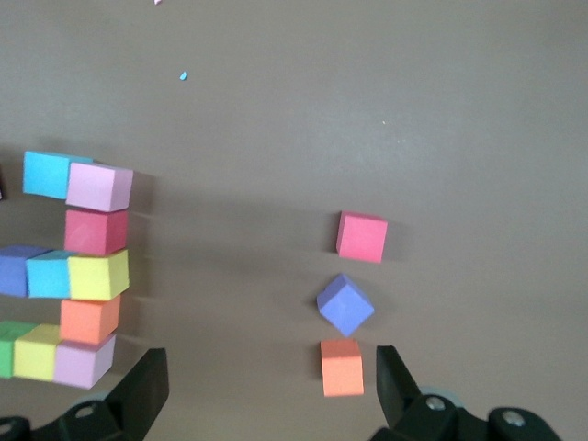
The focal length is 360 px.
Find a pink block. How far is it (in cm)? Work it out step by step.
Location: (362, 231)
Endpoints: (338, 233), (384, 240)
Apparent size = sqrt((384 - 338)**2 + (240 - 233)**2) = 47 px
True size ~ 6.4 cm
Depth = focal length * true size / apparent size = 360 * 6.4 / 47 = 49.0 cm
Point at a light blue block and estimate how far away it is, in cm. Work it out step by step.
Location: (46, 176)
Endpoints: (52, 197), (59, 153)
Apparent size = sqrt((59 - 52)**2 + (197 - 153)**2) = 45 px
True size ~ 6.2 cm
Depth = focal length * true size / apparent size = 360 * 6.2 / 45 = 49.6 cm
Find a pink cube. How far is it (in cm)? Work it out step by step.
Location: (96, 233)
Endpoints: (95, 254), (96, 211)
Apparent size = sqrt((96 - 95)**2 + (254 - 211)**2) = 43 px
True size ~ 6.2 cm
Depth = focal length * true size / apparent size = 360 * 6.2 / 43 = 51.9 cm
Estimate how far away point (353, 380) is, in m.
0.528
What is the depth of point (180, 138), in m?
0.538
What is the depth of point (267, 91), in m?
0.525
